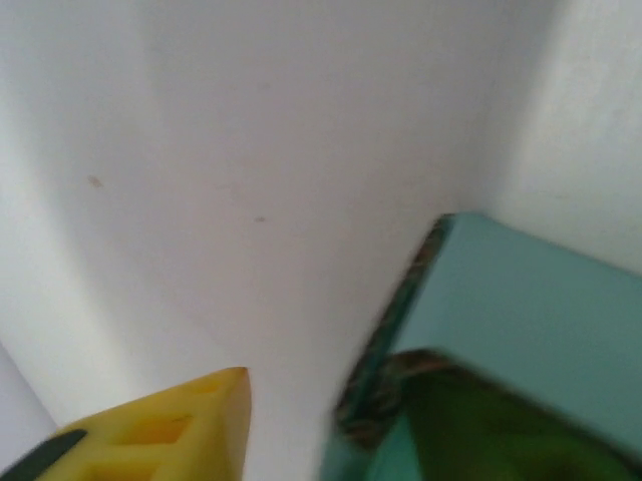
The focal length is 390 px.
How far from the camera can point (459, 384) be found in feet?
0.23

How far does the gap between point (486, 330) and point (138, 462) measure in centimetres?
6.5

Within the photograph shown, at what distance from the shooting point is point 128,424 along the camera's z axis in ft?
0.22

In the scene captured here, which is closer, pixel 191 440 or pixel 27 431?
pixel 191 440

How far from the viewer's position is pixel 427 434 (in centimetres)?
6.8

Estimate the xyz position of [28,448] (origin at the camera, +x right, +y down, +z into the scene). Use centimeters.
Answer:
(-39.4, 28.3, 53.1)

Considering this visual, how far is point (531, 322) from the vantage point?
0.260ft

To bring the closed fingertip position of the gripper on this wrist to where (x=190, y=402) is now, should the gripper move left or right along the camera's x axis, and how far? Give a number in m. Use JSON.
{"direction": "left", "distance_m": 0.026}

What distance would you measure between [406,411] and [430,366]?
0.039 feet

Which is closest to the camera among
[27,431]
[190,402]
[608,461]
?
[608,461]

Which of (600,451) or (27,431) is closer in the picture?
(600,451)

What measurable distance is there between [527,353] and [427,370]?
2.0 centimetres

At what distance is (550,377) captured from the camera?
2.83 inches

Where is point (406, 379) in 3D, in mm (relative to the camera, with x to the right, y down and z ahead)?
(17, 27, 76)

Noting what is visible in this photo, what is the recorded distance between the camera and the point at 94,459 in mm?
57

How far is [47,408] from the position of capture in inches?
18.64

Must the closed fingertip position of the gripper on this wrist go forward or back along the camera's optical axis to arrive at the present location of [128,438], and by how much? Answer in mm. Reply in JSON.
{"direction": "back", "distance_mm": 29}

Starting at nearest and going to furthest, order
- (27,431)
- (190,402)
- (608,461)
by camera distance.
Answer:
(608,461) < (190,402) < (27,431)

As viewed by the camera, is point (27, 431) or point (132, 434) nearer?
point (132, 434)

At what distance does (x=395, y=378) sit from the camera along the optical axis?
7.5 cm

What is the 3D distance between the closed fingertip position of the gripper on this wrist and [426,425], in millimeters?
30

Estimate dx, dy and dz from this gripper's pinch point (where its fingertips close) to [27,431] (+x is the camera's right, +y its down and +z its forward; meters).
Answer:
(-0.389, 0.220, 0.426)

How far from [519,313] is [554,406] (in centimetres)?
2.0

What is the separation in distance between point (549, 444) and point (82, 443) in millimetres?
72

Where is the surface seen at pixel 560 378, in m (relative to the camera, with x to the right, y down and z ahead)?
(0.045, 0.025, 0.072)

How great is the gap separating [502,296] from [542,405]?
24 millimetres

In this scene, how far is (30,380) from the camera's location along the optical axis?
1.467 feet
